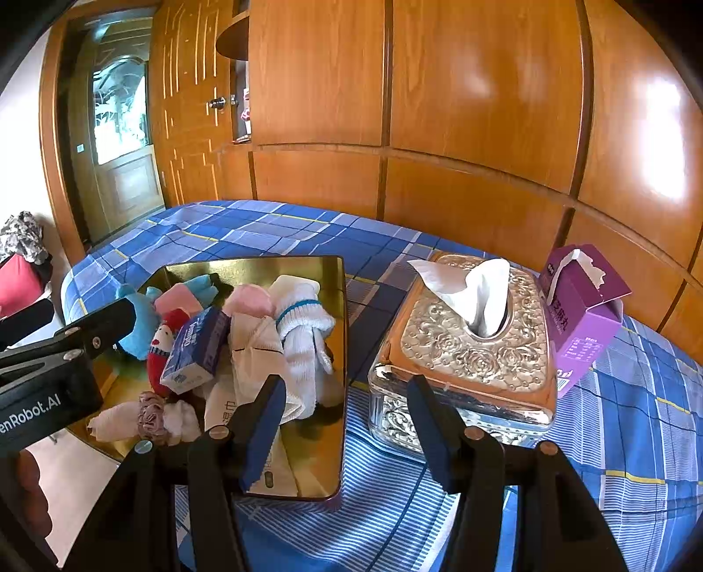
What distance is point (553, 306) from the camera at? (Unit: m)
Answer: Roughly 0.20 m from the viewpoint.
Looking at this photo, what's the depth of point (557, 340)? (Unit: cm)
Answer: 19 cm, roughly.
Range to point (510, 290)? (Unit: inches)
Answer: It's about 7 in away.
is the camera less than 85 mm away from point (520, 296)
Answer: no
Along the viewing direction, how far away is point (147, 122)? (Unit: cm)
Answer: About 220 cm.
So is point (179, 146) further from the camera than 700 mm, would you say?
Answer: yes
